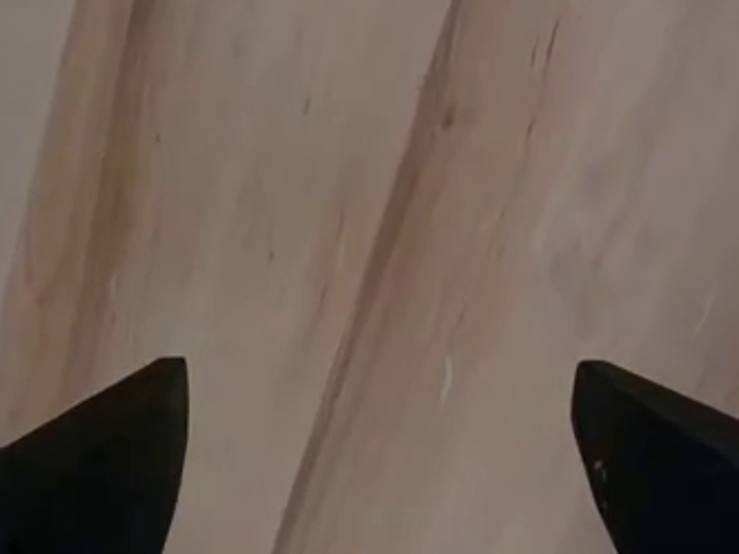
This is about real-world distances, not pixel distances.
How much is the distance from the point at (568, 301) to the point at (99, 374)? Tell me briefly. Roughly 140 mm in a straight line.
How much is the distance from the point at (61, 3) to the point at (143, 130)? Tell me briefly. Roughly 36 mm in a straight line.
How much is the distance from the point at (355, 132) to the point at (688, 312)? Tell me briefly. Roughly 122 mm in a straight line.
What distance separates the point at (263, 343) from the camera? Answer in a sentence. It's 205 mm away.
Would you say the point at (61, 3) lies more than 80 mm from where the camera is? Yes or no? Yes
